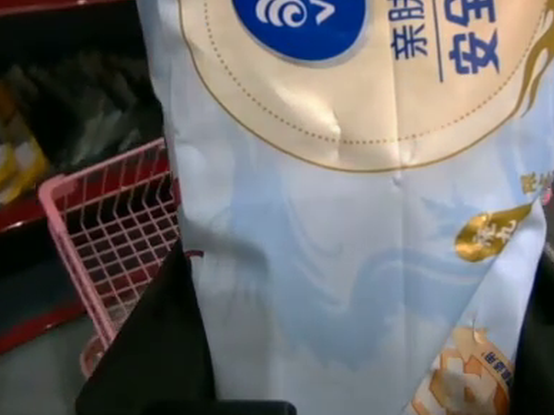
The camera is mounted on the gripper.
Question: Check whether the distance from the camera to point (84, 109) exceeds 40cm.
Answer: Yes.

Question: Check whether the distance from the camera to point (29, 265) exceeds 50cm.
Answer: Yes.

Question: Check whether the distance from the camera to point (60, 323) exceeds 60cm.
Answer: Yes.

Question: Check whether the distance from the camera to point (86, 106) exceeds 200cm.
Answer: No.

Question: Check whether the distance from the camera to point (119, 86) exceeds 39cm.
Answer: Yes.

